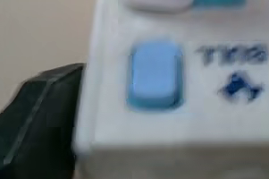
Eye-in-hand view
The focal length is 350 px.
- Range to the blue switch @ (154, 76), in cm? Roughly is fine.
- 8 cm
